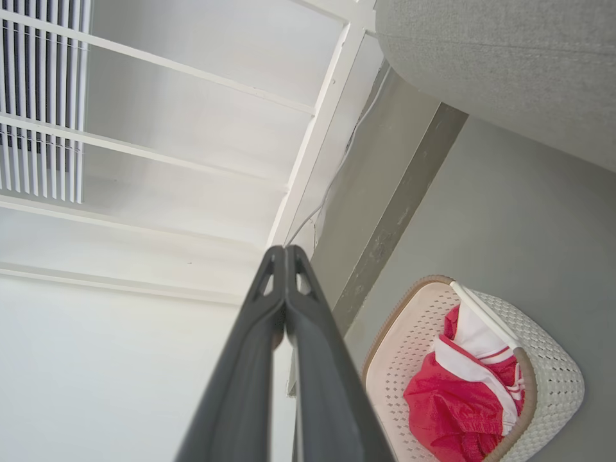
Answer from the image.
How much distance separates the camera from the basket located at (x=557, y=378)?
14 inches.
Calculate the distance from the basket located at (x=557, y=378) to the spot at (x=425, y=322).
8 inches.
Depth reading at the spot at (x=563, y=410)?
13 inches.
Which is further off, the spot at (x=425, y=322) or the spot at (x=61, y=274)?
The spot at (x=61, y=274).
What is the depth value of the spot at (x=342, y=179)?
37 inches.
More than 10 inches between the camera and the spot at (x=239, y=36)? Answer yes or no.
Yes.
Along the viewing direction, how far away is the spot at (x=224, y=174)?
29 inches.
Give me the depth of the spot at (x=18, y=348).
29 inches.
